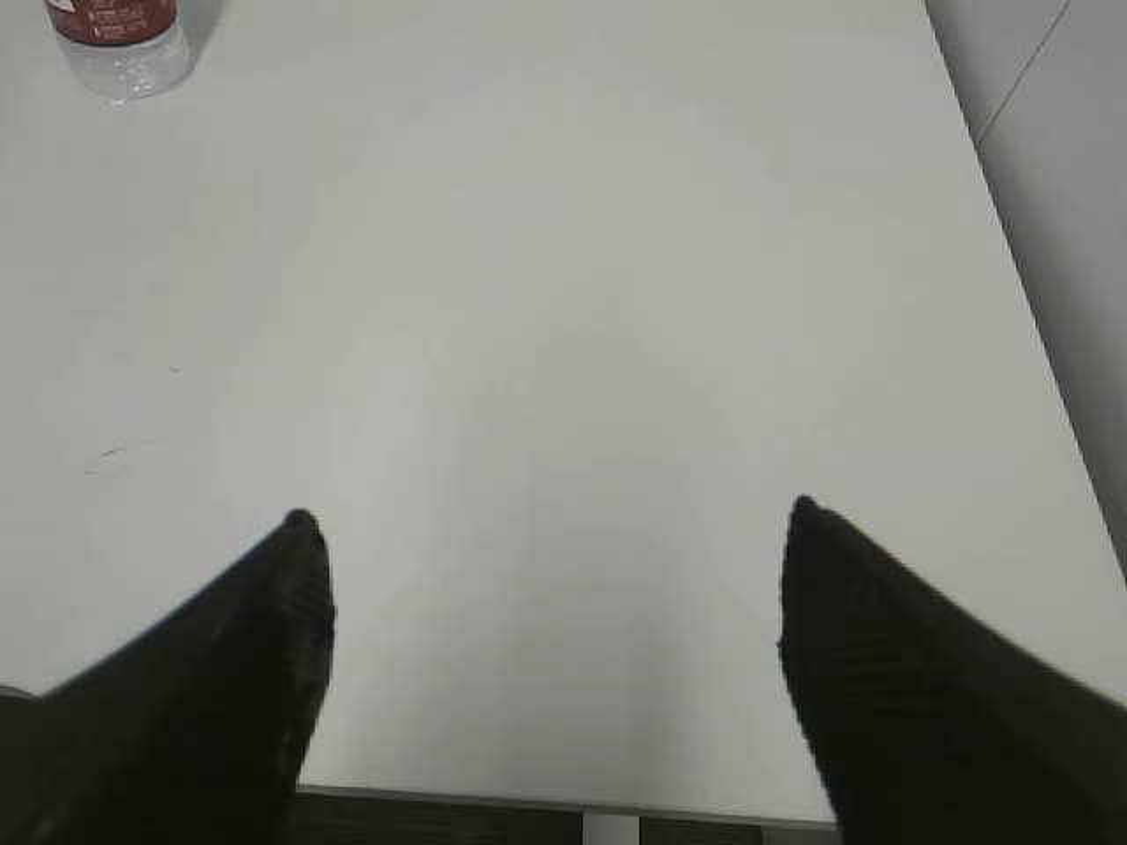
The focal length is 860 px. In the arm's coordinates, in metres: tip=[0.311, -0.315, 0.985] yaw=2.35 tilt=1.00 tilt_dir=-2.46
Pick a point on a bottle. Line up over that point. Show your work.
Bottle: pixel (127, 51)
Going straight down, the gripper lands at: (451, 801)
Error right in the image ≈ -0.188 m
Error up in the image ≈ 0.350 m
Image right, in the arm's axes = (cos(yaw), sin(yaw)) = (cos(2.35), sin(2.35)) = (-0.703, 0.711)
Image up, in the arm's axes = (-sin(yaw), cos(yaw)) = (-0.711, -0.703)
Move = error right × image right + error up × image up = -0.188 × (-0.703, 0.711) + 0.350 × (-0.711, -0.703) = (-0.117, -0.380) m
New position = tip + move = (0.311, -0.315) + (-0.117, -0.380) = (0.194, -0.695) m
Length of the move = √((-0.117)² + (-0.380)²) = 0.398 m
Lined up to begin with (within 0.02 m)? 0.398 ≥ 0.02, so no
